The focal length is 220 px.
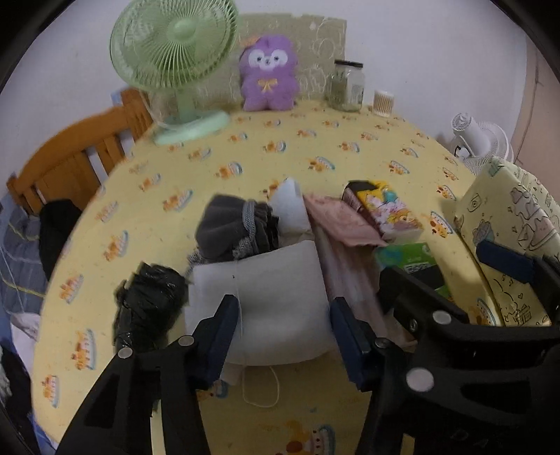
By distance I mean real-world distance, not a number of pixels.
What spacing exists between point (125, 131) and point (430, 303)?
0.76m

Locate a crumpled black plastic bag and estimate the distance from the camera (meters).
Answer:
[151,301], 0.115 meters

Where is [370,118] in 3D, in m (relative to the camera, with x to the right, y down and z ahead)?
(0.217, -0.309, 0.430)

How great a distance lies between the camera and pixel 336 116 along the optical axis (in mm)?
417

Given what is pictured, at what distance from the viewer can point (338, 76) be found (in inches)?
15.44

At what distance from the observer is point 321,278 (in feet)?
0.39

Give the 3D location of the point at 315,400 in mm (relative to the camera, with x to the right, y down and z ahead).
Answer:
(20, 93, 103)

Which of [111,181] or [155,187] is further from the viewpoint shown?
[111,181]

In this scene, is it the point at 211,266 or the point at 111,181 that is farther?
the point at 111,181

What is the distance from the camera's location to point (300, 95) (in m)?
0.51

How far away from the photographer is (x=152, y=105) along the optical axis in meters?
0.45

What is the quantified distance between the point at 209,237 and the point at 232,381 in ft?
0.32

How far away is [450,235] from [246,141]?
322 mm

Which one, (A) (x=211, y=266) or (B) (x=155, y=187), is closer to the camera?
(A) (x=211, y=266)

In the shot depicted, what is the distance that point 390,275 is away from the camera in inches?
3.64

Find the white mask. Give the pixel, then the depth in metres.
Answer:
[259,301], 0.113 metres

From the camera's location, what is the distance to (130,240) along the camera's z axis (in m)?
0.19

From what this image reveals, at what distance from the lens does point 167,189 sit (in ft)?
0.79

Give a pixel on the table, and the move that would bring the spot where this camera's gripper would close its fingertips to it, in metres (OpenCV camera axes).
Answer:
(315, 147), offset (0.051, -0.181, 0.169)

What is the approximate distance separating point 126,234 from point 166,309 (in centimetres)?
13.1
